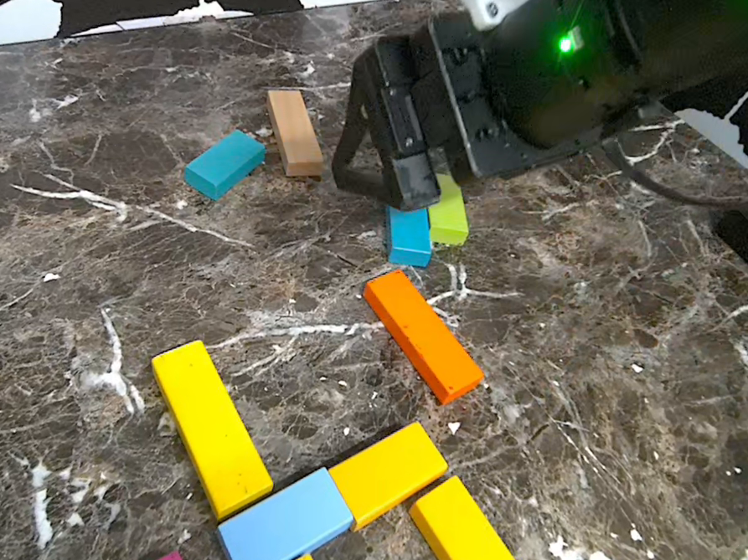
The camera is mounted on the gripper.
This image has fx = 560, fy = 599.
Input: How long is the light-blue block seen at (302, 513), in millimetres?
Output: Around 59mm, longest side.
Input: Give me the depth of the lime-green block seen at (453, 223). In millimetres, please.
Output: Depth: 425mm.
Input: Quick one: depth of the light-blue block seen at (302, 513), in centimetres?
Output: 27.5cm or so.
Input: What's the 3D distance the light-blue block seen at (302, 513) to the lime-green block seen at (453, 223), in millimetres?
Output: roughly 237mm
